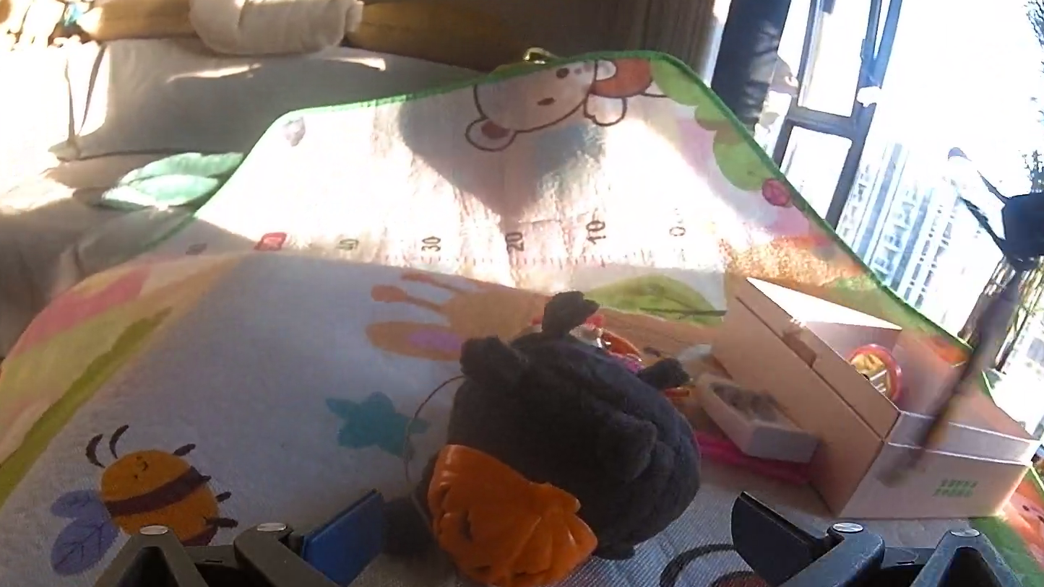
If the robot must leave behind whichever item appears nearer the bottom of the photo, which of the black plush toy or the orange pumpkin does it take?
The black plush toy.
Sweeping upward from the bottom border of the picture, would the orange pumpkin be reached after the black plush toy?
No.
